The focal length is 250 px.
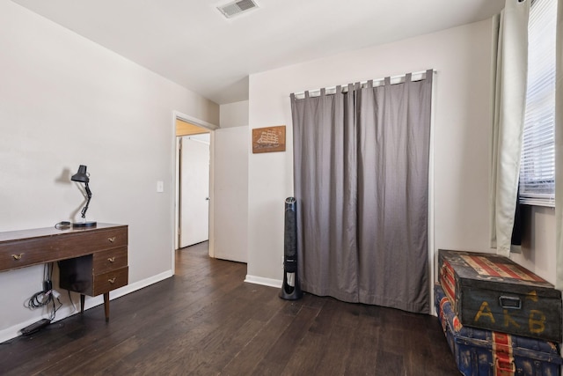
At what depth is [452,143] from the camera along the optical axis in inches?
84.5

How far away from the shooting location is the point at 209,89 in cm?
347

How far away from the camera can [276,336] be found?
1867mm

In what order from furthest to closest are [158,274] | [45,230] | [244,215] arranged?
1. [244,215]
2. [158,274]
3. [45,230]

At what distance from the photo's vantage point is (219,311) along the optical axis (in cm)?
225

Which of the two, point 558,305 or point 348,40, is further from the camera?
point 348,40

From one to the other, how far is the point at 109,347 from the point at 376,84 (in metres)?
3.03

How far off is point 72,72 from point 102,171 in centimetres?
90

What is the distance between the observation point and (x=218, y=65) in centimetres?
282

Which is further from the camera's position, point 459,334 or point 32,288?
point 32,288

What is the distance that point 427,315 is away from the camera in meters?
2.16

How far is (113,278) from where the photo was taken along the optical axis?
6.88 feet

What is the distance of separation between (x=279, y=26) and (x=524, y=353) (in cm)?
275

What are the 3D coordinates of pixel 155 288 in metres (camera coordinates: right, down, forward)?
(-1.42, 1.13, 2.79)

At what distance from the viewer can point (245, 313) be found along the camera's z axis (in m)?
2.22

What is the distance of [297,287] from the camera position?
2543 mm

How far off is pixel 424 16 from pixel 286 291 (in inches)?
107

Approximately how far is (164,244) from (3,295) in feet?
4.71

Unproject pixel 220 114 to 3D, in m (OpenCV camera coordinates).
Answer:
(-1.02, -1.21, 4.12)

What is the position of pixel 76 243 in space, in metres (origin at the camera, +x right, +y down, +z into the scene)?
(-1.53, 0.41, 1.85)

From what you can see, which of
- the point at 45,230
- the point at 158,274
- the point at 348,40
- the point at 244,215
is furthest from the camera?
the point at 244,215

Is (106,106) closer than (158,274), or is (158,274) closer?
(106,106)

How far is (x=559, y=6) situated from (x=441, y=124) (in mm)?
1075
